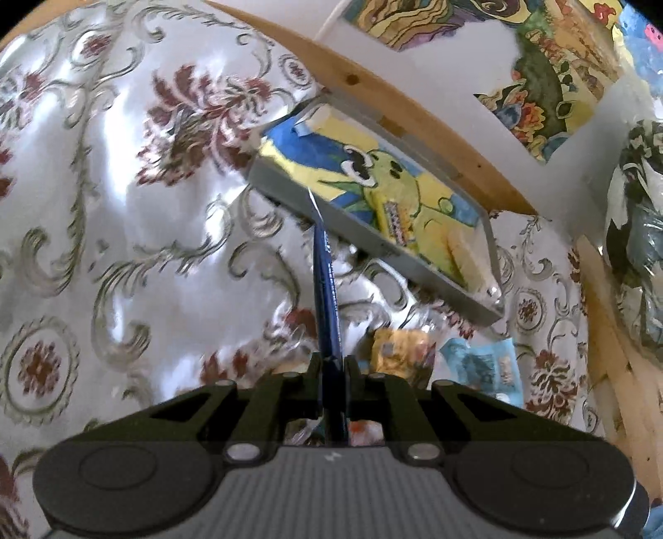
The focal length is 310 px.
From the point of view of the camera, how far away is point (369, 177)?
16.61 inches

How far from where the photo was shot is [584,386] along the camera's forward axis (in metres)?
0.355

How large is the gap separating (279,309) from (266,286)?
2.4 centimetres

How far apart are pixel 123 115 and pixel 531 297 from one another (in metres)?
0.589

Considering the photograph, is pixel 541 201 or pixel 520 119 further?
pixel 541 201

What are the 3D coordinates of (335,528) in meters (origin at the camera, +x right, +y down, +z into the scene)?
(0.000, 0.039, 0.039)

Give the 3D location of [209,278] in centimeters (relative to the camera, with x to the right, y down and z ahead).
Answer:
(-11.0, -0.9, 25.6)

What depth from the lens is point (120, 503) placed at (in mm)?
36

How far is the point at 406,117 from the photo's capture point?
0.471 meters

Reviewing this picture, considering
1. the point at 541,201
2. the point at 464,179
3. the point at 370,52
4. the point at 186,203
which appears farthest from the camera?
the point at 541,201

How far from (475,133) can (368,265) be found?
435 mm

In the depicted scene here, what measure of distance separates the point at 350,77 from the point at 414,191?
0.224m

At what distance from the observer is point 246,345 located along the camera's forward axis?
0.254 m

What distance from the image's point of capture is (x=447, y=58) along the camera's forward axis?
429 millimetres

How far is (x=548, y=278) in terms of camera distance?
0.430m

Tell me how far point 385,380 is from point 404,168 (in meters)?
0.458

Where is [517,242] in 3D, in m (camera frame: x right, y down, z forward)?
(0.323, -0.082, 0.471)

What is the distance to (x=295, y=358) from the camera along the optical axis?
0.883 ft

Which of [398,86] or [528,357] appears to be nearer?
[528,357]

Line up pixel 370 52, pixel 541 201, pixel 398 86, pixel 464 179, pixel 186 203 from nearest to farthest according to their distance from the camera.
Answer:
pixel 186 203, pixel 370 52, pixel 398 86, pixel 464 179, pixel 541 201

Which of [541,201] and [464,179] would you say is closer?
[464,179]

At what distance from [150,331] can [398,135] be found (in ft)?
1.620

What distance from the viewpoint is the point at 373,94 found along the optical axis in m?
0.445
